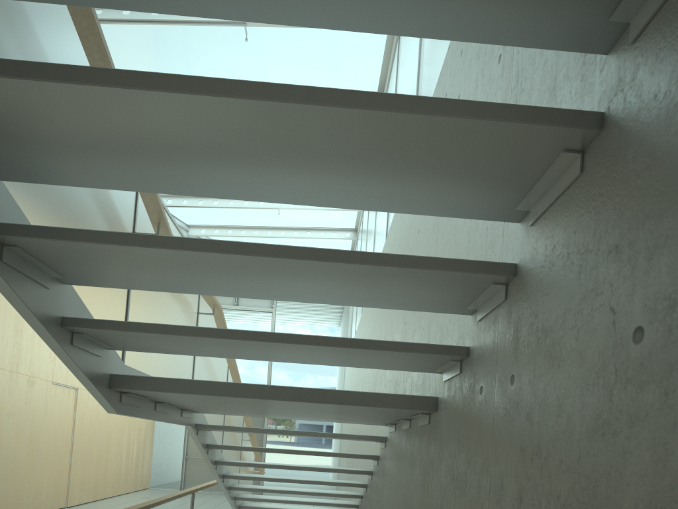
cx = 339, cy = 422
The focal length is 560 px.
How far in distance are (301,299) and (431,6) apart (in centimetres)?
108

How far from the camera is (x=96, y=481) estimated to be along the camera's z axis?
1071cm

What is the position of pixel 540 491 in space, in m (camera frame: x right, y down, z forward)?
(0.48, 0.16, 1.35)

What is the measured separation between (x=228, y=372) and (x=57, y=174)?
4.41 m

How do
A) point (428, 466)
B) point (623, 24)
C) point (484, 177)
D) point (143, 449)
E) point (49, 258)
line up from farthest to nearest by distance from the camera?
point (143, 449) → point (428, 466) → point (49, 258) → point (484, 177) → point (623, 24)

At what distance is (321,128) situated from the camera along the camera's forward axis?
122 cm

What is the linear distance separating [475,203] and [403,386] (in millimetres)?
2256

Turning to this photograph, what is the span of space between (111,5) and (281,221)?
1194 cm

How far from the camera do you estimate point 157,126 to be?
126cm

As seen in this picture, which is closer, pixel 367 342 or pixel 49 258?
pixel 49 258

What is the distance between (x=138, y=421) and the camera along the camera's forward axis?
12883 mm

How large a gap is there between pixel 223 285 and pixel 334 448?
1252 centimetres

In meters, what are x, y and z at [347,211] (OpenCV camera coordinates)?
(0.17, -4.46, 11.84)

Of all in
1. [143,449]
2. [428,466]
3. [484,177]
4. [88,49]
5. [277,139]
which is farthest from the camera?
[143,449]

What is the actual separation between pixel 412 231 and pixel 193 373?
192 cm

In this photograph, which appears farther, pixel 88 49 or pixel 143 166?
pixel 88 49

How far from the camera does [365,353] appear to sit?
86.2 inches

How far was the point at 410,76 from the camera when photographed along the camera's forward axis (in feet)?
15.9

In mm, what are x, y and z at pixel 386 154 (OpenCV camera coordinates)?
(110, -625, 1312)

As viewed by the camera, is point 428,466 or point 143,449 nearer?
point 428,466

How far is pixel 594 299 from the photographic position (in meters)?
1.15

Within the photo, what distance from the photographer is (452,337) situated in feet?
7.89

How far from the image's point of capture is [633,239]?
1012 mm
